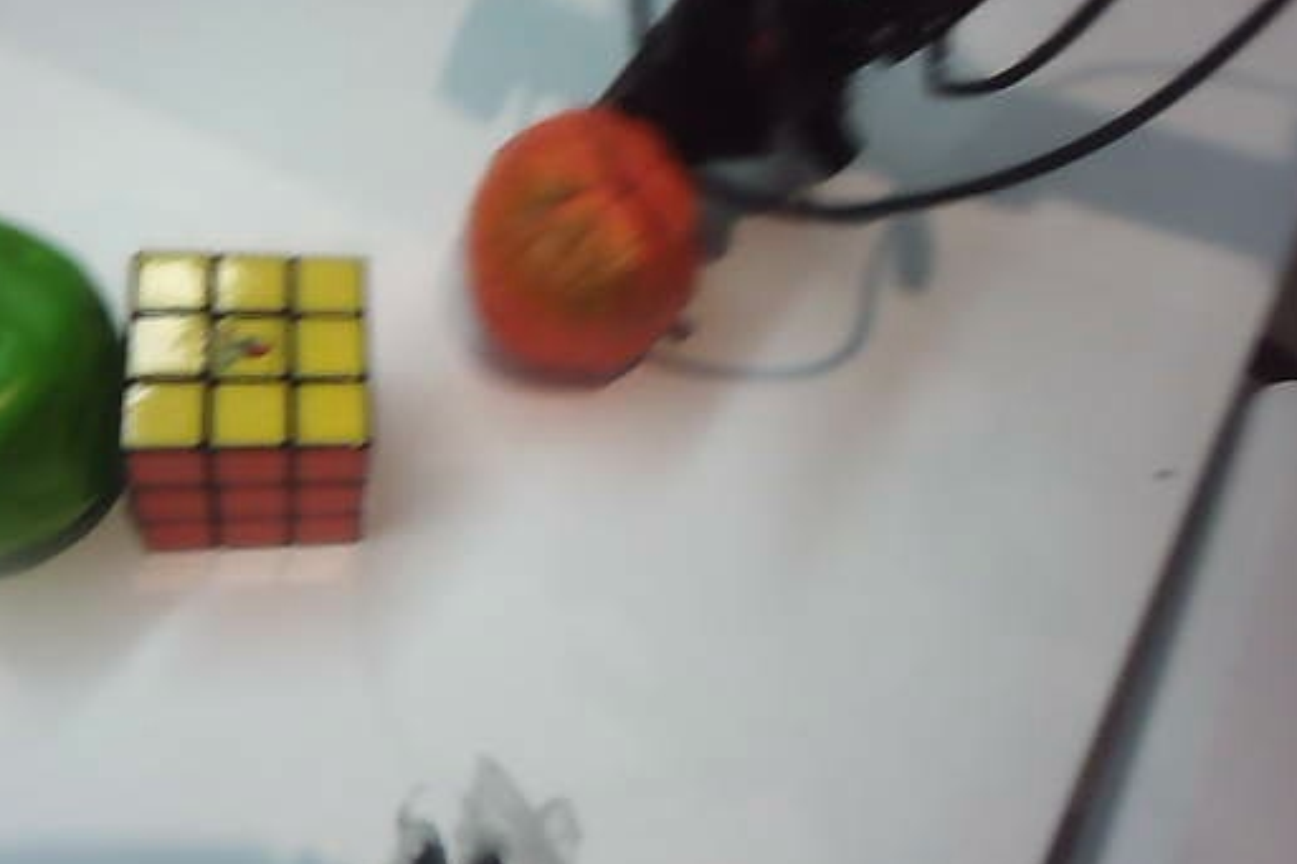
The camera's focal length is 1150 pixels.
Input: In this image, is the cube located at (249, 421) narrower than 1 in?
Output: no
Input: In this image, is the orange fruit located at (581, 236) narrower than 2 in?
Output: no
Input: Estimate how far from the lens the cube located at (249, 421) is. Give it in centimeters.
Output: 27.0 cm
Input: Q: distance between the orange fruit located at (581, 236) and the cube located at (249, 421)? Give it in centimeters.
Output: 10.5 cm
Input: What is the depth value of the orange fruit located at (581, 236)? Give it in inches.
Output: 12.5 in
